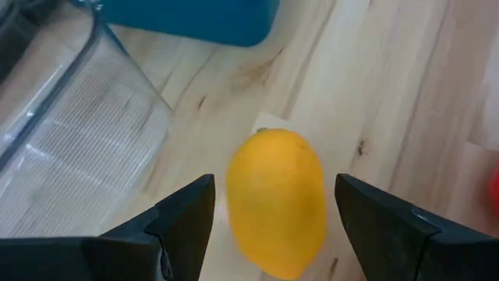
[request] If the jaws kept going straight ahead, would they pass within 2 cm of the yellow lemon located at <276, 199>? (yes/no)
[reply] Yes
